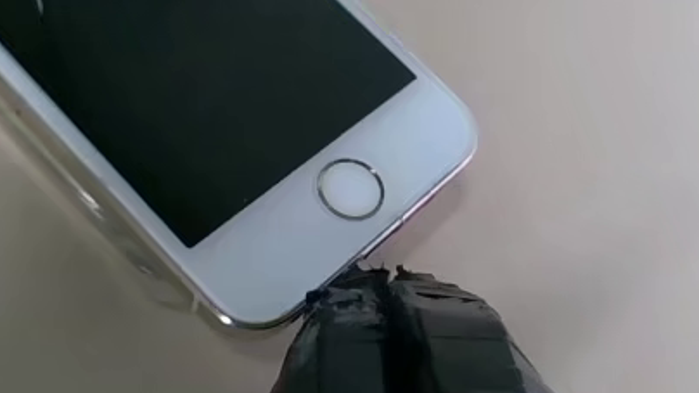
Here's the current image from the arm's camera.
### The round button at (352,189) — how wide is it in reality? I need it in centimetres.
About 1.1 cm.

